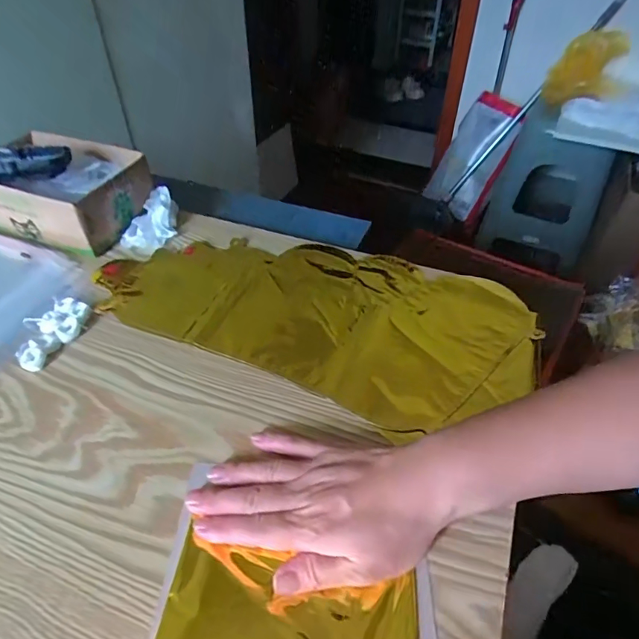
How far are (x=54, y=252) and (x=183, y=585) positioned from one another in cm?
40.5

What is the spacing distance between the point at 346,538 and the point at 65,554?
0.185 m

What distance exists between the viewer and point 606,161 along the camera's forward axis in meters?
1.658

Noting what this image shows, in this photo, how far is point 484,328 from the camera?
1.482 ft

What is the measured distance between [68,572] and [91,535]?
0.078ft

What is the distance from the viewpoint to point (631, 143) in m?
1.577

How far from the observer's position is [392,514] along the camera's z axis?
273 mm

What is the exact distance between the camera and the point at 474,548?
30.0 centimetres

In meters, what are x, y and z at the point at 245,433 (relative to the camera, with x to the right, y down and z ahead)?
(-0.058, 0.089, 0.363)

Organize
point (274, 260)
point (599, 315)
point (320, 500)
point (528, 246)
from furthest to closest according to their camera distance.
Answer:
point (528, 246), point (599, 315), point (274, 260), point (320, 500)

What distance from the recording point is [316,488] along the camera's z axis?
0.980ft

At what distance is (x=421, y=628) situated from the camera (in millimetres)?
269

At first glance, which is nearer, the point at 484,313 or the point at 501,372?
the point at 501,372

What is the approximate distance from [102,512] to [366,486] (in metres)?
0.184

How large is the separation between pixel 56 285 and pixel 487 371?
443 millimetres

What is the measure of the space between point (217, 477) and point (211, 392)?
0.086m

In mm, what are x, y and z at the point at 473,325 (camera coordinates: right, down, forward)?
(151, 6, 455)

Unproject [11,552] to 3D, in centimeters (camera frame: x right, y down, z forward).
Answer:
(-20.0, 15.2, 30.1)

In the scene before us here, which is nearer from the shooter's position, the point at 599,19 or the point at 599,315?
the point at 599,315

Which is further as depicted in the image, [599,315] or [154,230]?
[599,315]

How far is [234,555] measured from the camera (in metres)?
0.293

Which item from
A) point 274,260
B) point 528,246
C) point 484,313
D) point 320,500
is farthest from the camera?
point 528,246

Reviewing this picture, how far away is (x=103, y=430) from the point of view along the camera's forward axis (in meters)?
0.367
